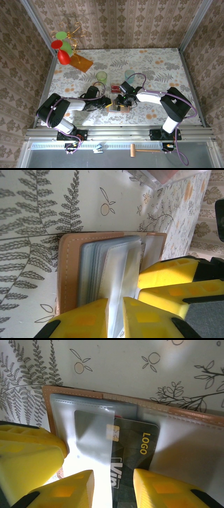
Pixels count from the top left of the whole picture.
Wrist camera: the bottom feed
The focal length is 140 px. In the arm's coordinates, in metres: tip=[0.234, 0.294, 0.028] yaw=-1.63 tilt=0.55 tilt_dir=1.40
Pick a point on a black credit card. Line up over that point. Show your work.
Black credit card: pixel (140, 441)
Going straight down, the gripper lands at: (121, 467)
Error right in the picture ~ 0.013 m
Error up in the picture ~ 0.025 m
Picture right, in the arm's axes = (cos(yaw), sin(yaw)) = (cos(-1.63), sin(-1.63)) = (-0.059, -0.998)
Picture up, in the arm's axes = (-sin(yaw), cos(yaw)) = (0.998, -0.059)
Move = error right * picture right + error up * picture up = 0.013 * (-0.059, -0.998) + 0.025 * (0.998, -0.059) = (0.024, -0.014) m
Target = tip + move = (0.234, 0.294) + (0.024, -0.014) = (0.258, 0.280) m
Distance to move = sqrt(0.024**2 + (-0.014)**2) = 0.028 m
Lined up to begin with (within 0.02 m)? 0.028 >= 0.02, so no
